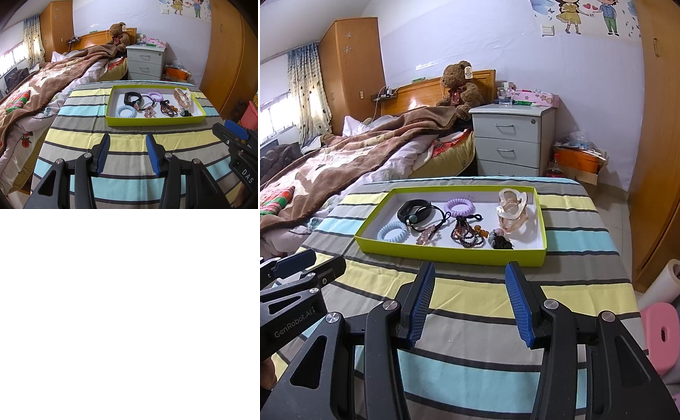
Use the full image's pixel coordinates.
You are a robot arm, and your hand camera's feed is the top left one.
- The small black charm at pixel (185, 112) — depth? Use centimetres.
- The camera is 24.4 cm from the small black charm at pixel (185, 112).
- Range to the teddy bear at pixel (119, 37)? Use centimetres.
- I'd estimate 96.4 cm.
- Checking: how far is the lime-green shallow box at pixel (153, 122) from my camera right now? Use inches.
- About 8.9 in from the camera.
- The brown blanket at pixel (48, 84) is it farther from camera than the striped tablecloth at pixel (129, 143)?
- Yes.
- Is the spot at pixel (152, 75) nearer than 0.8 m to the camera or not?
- No.
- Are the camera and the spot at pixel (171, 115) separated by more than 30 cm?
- No.
